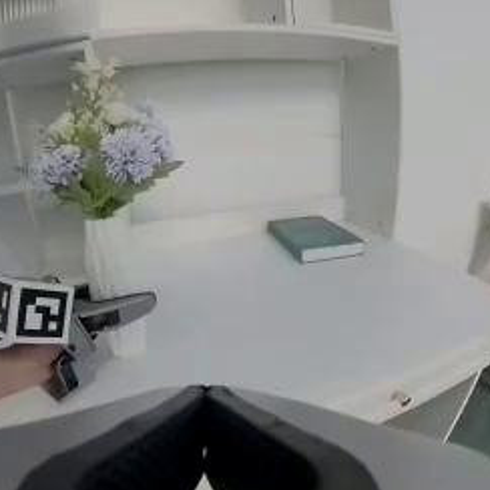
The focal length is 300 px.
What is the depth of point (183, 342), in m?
0.466
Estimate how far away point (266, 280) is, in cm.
63.2
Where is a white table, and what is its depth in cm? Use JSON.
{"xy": [372, 302], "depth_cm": 51.9}
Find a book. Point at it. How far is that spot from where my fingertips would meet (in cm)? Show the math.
Where the fingertips would meet: at (193, 388), depth ≈ 10.7 cm
Book: at (316, 235), depth ≈ 74.4 cm
Ahead = object depth − fingertip depth = 74.4 − 10.7 = 63.7 cm
Right of the fingertips ≈ 27.0 cm
Down from the fingertips ≈ -7.7 cm
Distance = √(ahead² + right² + down²) = √(63.7² + 27.0² + (-7.7)²) = 69.6 cm
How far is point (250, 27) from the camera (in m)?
0.519
